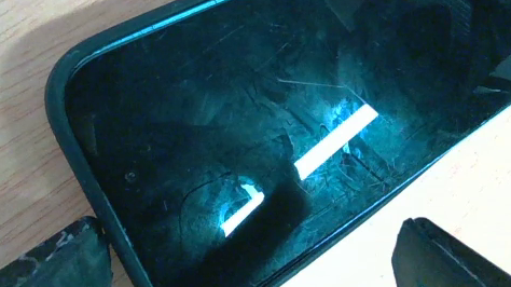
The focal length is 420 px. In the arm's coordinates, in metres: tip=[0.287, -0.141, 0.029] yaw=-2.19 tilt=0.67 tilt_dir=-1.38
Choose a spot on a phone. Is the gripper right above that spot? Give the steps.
Phone: at (236, 125)
Going straight down, the gripper lands at: (234, 228)
Error right in the picture: about -0.001 m
Error up in the picture: about 0.025 m
Picture right, in the arm's axes = (cos(yaw), sin(yaw)) = (cos(-2.19), sin(-2.19)) = (-0.580, -0.814)
Picture up, in the arm's axes = (-sin(yaw), cos(yaw)) = (0.814, -0.580)
Move = error right * picture right + error up * picture up = -0.001 * (-0.580, -0.814) + 0.025 * (0.814, -0.580) = (0.021, -0.014) m
Goal = tip + move = (0.287, -0.141) + (0.021, -0.014) = (0.308, -0.155) m
Length of the move = sqrt(0.021^2 + (-0.014)^2) = 0.025 m
Lined up (within 0.02 m)? 0.025 >= 0.02, so no
